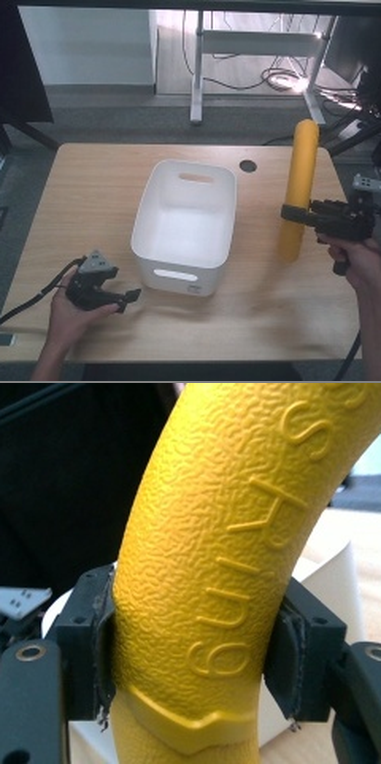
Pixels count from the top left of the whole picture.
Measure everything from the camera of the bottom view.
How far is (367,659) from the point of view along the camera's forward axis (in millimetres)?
69

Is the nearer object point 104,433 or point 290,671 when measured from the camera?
point 290,671

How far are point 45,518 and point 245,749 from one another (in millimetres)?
1321

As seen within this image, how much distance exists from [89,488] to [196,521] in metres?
1.338

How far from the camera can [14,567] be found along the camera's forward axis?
1233mm

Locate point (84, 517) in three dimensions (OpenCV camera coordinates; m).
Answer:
(-0.417, -0.222, 1.326)

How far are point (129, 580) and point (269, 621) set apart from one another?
0.031 m

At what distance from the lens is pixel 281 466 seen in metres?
0.063

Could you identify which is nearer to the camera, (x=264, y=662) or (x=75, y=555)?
(x=264, y=662)

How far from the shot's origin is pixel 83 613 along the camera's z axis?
2.85 inches

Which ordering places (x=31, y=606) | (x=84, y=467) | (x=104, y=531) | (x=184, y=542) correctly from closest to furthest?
(x=184, y=542) < (x=31, y=606) < (x=84, y=467) < (x=104, y=531)

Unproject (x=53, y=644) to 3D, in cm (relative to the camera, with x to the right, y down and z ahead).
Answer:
(-2.8, 1.5, 6.8)

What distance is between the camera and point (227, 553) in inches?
2.64

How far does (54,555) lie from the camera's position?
1.310 metres

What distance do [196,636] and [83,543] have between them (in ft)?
4.463

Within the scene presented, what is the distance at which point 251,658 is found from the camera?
0.076 m

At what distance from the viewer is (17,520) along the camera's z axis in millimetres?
1203

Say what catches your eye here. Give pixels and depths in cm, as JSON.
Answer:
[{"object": "textured roller", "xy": [216, 580], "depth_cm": 6.8}]
